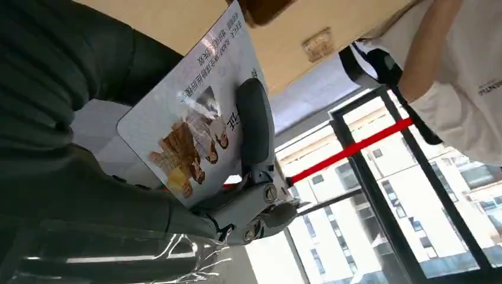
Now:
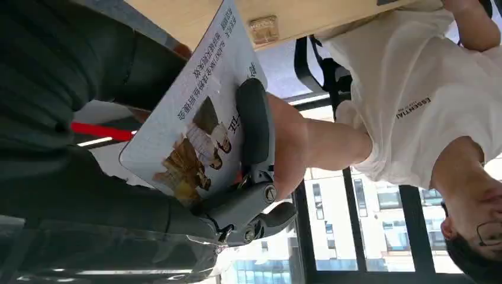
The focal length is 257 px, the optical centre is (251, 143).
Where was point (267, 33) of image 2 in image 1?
[323, 47]
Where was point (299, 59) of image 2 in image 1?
[344, 62]
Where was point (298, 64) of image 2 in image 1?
[345, 67]
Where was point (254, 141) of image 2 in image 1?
moved
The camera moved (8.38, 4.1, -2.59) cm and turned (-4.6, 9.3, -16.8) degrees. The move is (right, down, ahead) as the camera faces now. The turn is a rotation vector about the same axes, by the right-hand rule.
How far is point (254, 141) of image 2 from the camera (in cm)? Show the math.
Match in image 1: it moved, so can't triangulate
Estimated depth ≈ 12.9 cm
